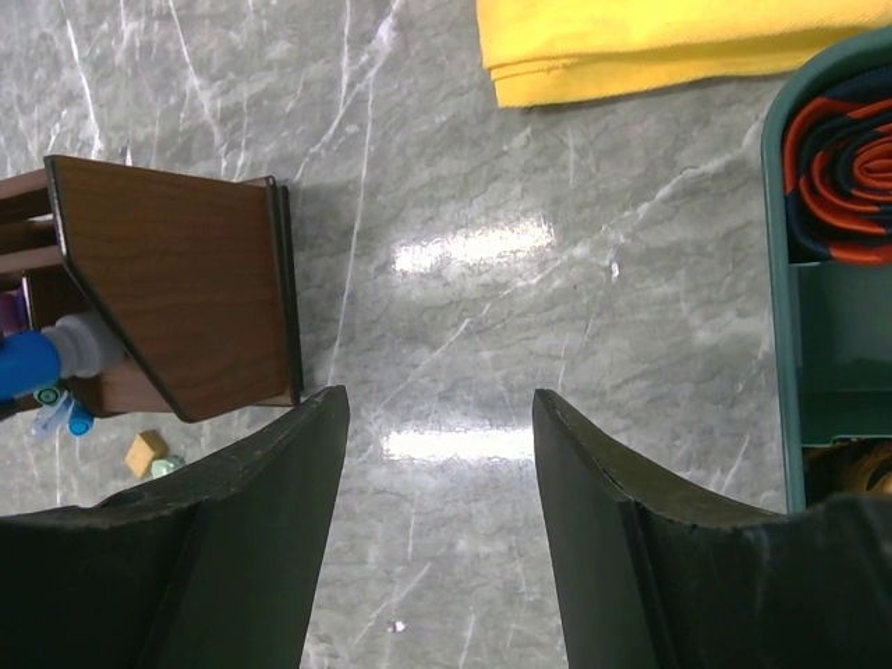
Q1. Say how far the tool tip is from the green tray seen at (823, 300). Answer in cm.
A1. 18.6cm.

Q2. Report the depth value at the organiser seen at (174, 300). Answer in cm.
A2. 27.7cm.

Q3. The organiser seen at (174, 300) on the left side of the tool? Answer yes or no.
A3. Yes.

